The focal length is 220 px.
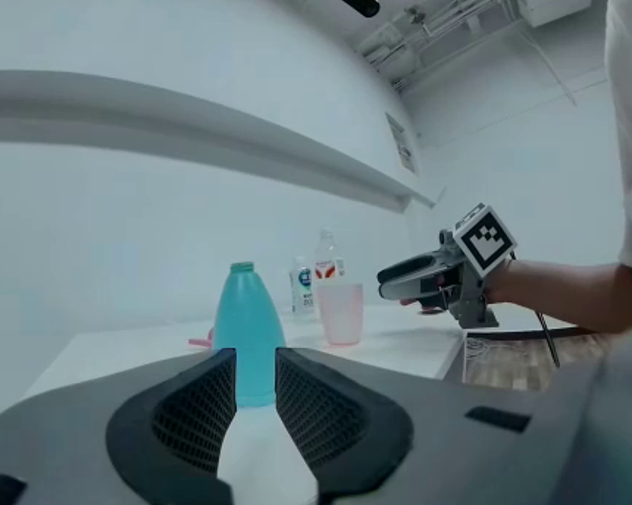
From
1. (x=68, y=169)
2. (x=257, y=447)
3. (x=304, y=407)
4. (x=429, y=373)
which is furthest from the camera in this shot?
(x=68, y=169)

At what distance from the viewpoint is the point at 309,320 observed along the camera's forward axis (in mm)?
572

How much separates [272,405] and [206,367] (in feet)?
0.462

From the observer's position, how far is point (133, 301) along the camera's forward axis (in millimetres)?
484

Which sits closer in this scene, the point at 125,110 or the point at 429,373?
the point at 429,373

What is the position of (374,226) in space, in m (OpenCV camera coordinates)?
(0.396, -0.171, 1.533)

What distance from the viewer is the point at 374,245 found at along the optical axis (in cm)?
149.3

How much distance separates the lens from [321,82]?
1.159 metres

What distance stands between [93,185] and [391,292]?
2.583ft

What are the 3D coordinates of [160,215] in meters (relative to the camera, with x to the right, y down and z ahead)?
(-0.477, -0.117, 0.575)

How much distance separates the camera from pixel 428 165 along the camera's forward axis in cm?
248.9

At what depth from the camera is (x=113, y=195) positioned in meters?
0.469

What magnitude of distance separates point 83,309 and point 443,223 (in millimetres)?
2876

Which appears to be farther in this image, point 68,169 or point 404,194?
point 404,194

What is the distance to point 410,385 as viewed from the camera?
8.2cm

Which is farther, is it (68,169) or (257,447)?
(68,169)

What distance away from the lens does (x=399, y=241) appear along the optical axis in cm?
181.6

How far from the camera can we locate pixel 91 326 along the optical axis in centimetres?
39.0

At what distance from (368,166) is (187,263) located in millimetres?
1159

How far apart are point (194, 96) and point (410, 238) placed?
76.39 inches

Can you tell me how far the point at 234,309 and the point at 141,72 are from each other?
2.572 feet

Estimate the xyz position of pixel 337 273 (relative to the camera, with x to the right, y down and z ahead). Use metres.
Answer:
(0.050, 0.050, 0.530)

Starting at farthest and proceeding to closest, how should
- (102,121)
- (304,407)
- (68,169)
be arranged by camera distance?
(102,121) > (68,169) > (304,407)
